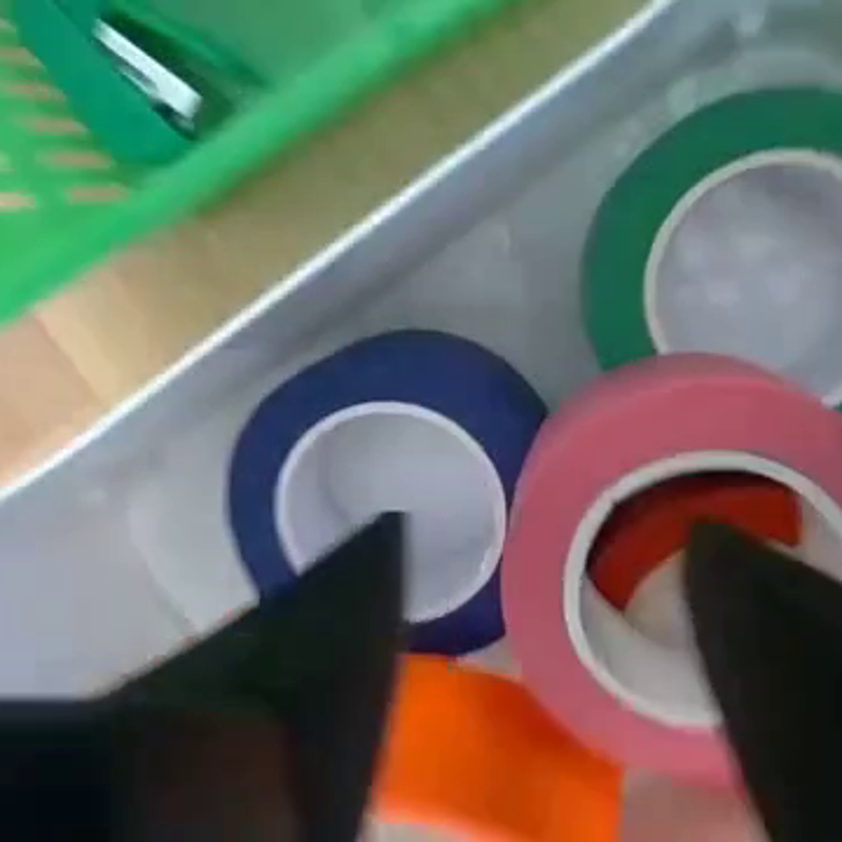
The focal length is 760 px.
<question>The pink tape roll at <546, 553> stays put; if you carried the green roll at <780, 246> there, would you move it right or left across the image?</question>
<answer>left</answer>
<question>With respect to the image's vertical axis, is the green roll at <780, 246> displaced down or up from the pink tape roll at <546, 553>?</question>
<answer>up</answer>
